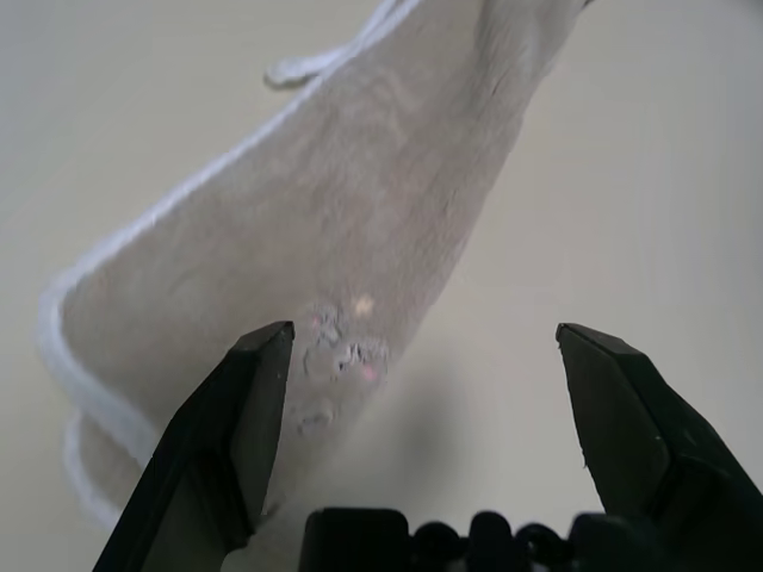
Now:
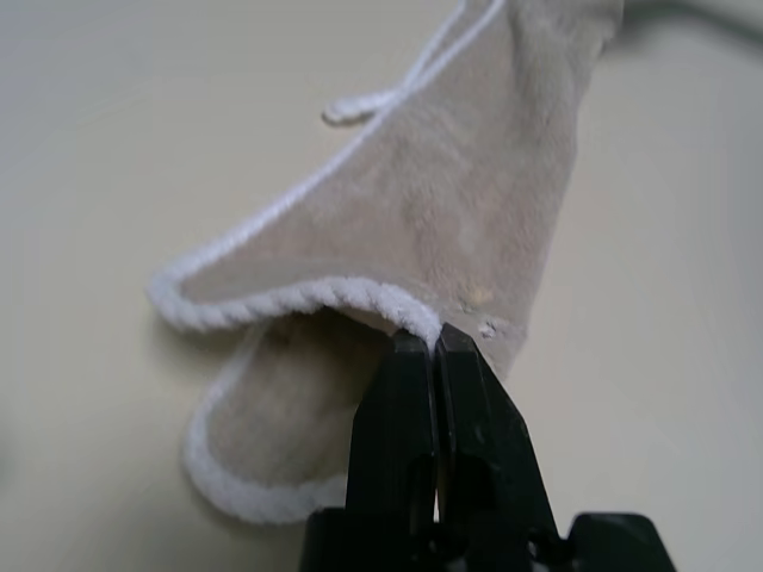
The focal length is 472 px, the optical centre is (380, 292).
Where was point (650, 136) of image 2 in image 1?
[634, 118]
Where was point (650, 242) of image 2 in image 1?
[628, 256]
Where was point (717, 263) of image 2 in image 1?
[693, 276]
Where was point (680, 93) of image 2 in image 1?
[669, 57]
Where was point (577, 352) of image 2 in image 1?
[550, 395]
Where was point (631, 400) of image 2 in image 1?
hidden
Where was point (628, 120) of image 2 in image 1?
[612, 99]
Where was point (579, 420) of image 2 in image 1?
[551, 471]
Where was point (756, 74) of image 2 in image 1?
[752, 24]
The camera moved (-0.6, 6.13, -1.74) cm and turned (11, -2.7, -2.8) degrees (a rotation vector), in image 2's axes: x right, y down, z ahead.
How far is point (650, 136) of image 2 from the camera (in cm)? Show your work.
In image 1: (634, 118)
Lens distortion: small
Corrected for the turn = (634, 118) rotated by (-11, 2.7, 2.8) degrees = (656, 225)
Disparity in y = 225 - 136 = 89 px
Pixels from centre = 225 - 292 = -67 px
Depth = (focal length * move down - pixels from centre * move ahead) / disparity = (472 * 6.13 - (-67) * (-1.74)) / 89 = (2893.36 - 116.58) / 89 = 2776.78 / 89 = 31.2 cm
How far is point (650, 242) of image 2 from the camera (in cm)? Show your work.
In image 1: (628, 256)
Lens distortion: small
Corrected for the turn = (628, 256) rotated by (-11, 2.7, 2.8) degrees = (658, 360)
Disparity in y = 360 - 242 = 118 px
Pixels from centre = 360 - 292 = 68 px
Depth = (focal length * move down - pixels from centre * move ahead) / disparity = (472 * 6.13 - 68 * (-1.74)) / 118 = (2893.36 - (-118.32)) / 118 = 3011.68 / 118 = 25.5 cm
